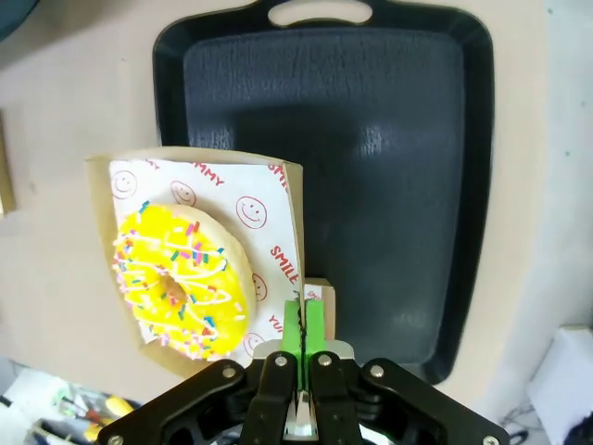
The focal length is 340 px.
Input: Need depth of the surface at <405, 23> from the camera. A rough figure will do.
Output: Depth: 23 cm.
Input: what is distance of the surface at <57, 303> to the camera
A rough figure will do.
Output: It's 40 cm away.
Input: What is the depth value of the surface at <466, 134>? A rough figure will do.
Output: The camera is 26 cm from the surface at <466, 134>.
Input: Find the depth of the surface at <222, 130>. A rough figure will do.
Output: Approximately 29 cm.
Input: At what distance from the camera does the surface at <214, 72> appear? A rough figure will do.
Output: Close to 27 cm.
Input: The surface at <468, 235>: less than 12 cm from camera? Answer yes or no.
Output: no
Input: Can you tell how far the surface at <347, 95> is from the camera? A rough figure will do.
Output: I'd estimate 27 cm.
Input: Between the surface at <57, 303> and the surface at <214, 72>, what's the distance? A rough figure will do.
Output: Best guess: 39 cm.
